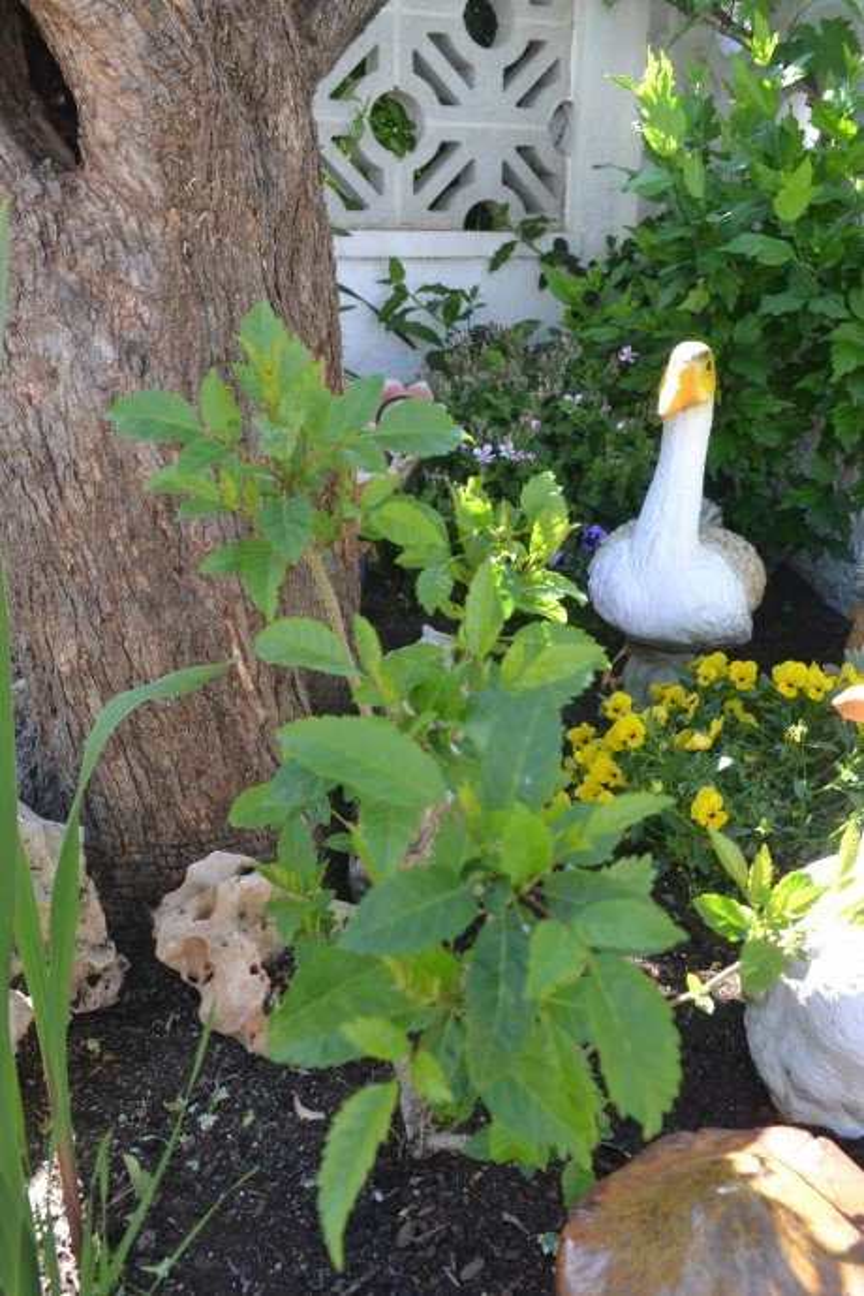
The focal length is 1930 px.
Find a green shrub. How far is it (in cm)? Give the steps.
Location: (543, 421)
Edges: (427, 369), (652, 470)
Span in pixels = sqrt((652 - 427)^2 + (470 - 369)^2) = 247 px
Actual span: about 42.6 cm
Depth = focal length * actual span / span in pixels = 1930 * 42.6 / 247 = 332.9 cm
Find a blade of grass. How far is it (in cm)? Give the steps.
Location: (62, 926)
Edges: (74, 1248), (119, 695)
Span in pixels = sqrt((119 - 74)^2 + (1248 - 695)^2) = 555 px
Actual span: about 46.7 cm
Depth = focal length * actual span / span in pixels = 1930 * 46.7 / 555 = 162.4 cm
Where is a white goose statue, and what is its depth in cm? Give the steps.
Location: (675, 541)
Edges: (675, 650), (686, 342)
Span in pixels = sqrt((686 - 675)^2 + (650 - 342)^2) = 308 px
Actual span: about 44.2 cm
Depth = focal length * actual span / span in pixels = 1930 * 44.2 / 308 = 277.0 cm
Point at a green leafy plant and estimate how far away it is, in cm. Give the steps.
Location: (427, 787)
Edges: (262, 307), (570, 1193)
Span in pixels = sqrt((570 - 262)^2 + (1193 - 307)^2) = 938 px
Actual span: about 68.8 cm
Depth = focal length * actual span / span in pixels = 1930 * 68.8 / 938 = 141.6 cm
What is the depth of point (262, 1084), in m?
2.012
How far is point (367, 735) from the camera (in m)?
1.340
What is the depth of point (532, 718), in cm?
135.5
